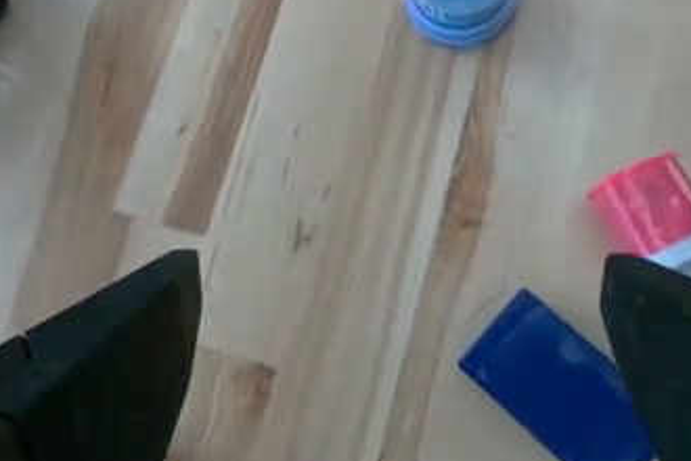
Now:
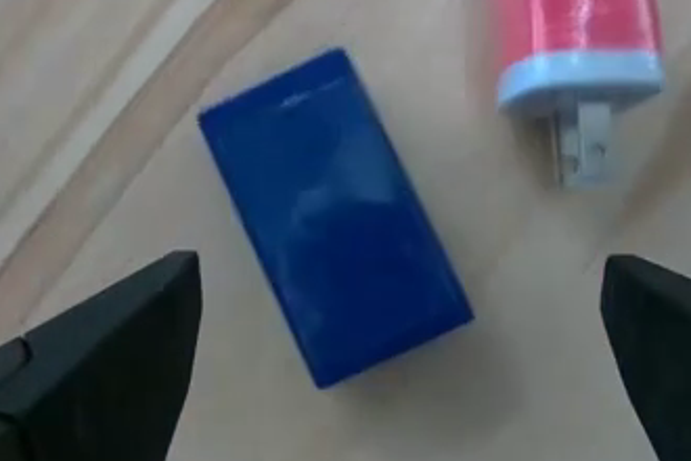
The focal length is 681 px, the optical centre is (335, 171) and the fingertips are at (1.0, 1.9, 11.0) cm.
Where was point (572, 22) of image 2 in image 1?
[659, 230]
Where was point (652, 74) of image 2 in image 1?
out of view
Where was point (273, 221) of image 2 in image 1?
[538, 415]
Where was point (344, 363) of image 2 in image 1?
out of view
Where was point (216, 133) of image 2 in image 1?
[476, 370]
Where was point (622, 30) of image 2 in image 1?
[689, 223]
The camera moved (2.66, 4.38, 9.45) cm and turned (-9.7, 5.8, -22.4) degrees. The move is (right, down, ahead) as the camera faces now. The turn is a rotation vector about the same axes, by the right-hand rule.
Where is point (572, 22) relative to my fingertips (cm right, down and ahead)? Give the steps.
Match in image 1: (659, 230)
Lens distortion: small
Corrected for the turn = (659, 230) rotated by (9.7, -5.8, 22.4) degrees = (553, 217)
Disparity in y = 217 - 22 = 195 px
Pixels from centre = 217 - 171 = 46 px
Depth = (focal length * move down - pixels from centre * move ahead) / disparity = (681 * 4.38 - 46 * 9.45) / 195 = (2982.78 - 434.7) / 195 = 2548.08 / 195 = 13.1 cm
Right of the camera = (x - centre x) * depth / focal length = (572 - 335) * 13.1 / 681 = 4.6 cm
Down from the camera = (y - centre y) * depth / focal length = (22 - 171) * 13.1 / 681 = -2.9 cm
Offset = (right, down, depth) - fingertips = (4.6, -2.9, 13.1) - (1.0, 1.9, 11.0) = (3.6, -4.8, 2.1) cm
Would closing now pinch that exact spot? no
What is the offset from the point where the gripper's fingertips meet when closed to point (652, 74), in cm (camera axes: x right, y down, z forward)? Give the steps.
Match in image 1: out of view, so can't triangulate
Depth by eye ≈ 12.6 cm
Right of the camera = (x - centre x) * depth / focal length = (652 - 335) * 12.6 / 681 = 5.9 cm
Down from the camera = (y - centre y) * depth / focal length = (74 - 171) * 12.6 / 681 = -1.8 cm
Offset = (right, down, depth) - fingertips = (5.9, -1.8, 12.6) - (1.0, 1.9, 11.0) = (4.9, -3.7, 1.6) cm
Would closing now pinch that exact spot? no
